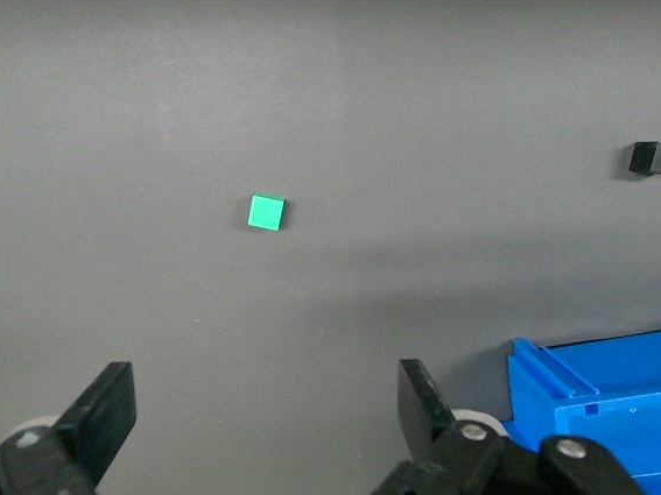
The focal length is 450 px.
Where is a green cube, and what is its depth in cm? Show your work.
Pixel: (265, 211)
Edges: (250, 209), (283, 215)
Size in pixels = sqrt((283 - 250)^2 + (215 - 209)^2) = 34 px
True size: about 3.9 cm
Depth = focal length * true size / size in pixels = 450 * 3.9 / 34 = 51.6 cm
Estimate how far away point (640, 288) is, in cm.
56.9
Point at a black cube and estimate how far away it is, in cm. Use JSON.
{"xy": [644, 157], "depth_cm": 53.4}
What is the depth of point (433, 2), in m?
0.518
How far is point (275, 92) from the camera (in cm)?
53.6
